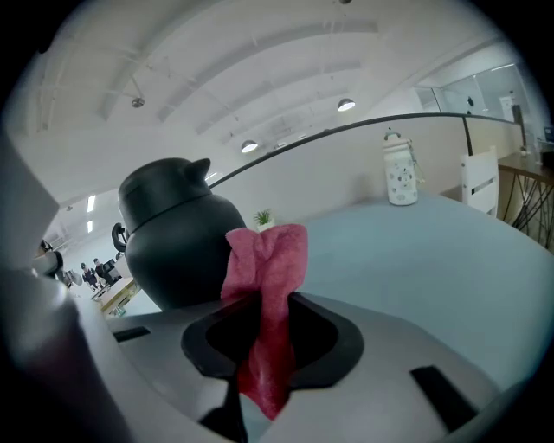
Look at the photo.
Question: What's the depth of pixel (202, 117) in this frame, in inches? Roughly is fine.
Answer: 107

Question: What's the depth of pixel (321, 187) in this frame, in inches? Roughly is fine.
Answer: 16

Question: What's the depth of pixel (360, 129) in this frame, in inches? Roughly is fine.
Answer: 12

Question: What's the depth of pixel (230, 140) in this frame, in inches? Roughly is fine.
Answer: 172

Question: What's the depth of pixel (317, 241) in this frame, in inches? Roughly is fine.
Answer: 12

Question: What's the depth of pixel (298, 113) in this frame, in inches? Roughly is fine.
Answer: 161

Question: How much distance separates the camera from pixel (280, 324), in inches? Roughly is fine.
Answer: 3

